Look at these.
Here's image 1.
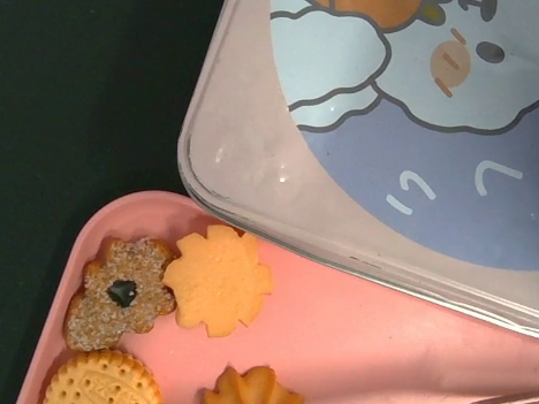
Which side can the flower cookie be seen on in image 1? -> Left.
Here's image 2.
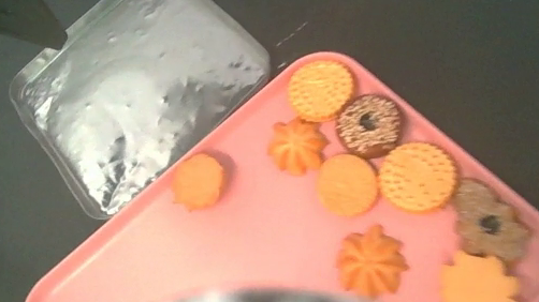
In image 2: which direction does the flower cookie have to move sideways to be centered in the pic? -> Left.
